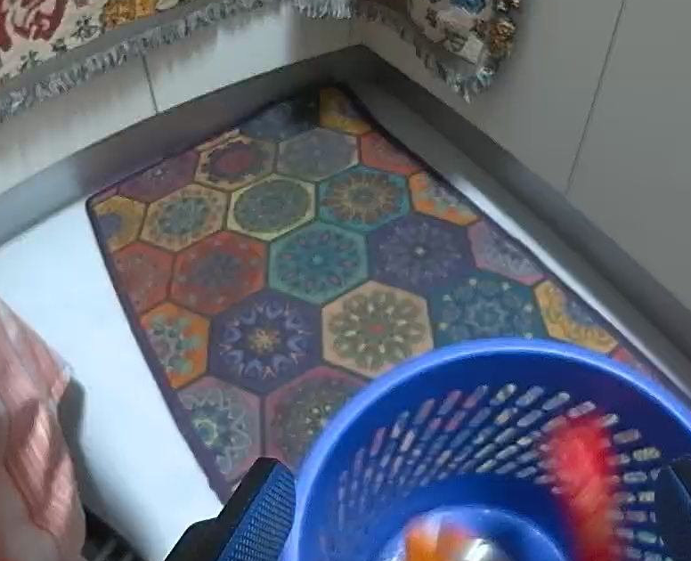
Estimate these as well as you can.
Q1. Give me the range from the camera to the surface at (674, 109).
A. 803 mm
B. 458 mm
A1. B.

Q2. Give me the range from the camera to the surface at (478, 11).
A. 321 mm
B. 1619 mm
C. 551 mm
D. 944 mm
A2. C.

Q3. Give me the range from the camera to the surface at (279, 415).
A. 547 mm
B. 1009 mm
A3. A.

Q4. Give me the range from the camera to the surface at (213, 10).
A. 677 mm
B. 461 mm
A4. A.

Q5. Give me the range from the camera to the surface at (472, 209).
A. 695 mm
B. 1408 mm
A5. A.

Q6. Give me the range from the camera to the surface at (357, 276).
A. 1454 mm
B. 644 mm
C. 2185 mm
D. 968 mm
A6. B.

